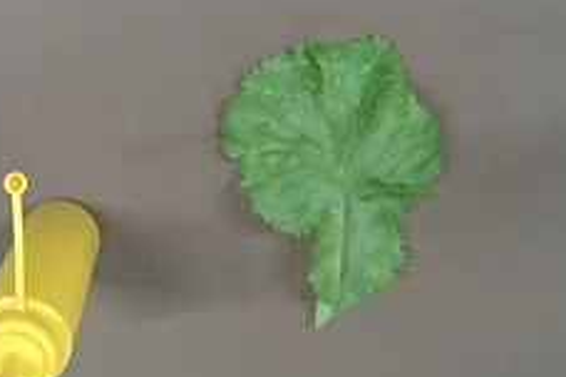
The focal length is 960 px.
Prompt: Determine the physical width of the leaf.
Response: The real-world width of the leaf is close to 11.2 centimeters.

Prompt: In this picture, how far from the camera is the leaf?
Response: The camera sees the leaf at a depth of 54.3 centimeters.

